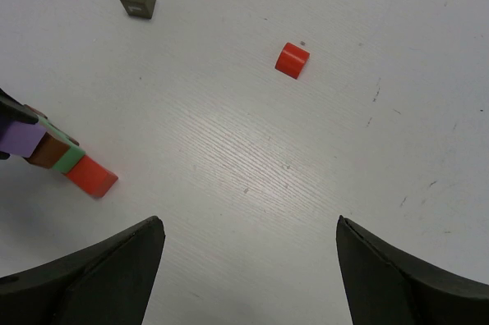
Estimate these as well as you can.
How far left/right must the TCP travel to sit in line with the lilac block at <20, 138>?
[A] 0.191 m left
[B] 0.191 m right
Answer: [A]
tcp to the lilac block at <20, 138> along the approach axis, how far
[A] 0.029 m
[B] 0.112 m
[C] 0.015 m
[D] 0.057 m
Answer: [B]
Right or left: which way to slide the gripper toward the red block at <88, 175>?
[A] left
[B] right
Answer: [A]
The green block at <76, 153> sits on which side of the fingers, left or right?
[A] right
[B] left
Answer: [B]
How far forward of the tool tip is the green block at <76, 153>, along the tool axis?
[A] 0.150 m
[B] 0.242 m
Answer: [A]
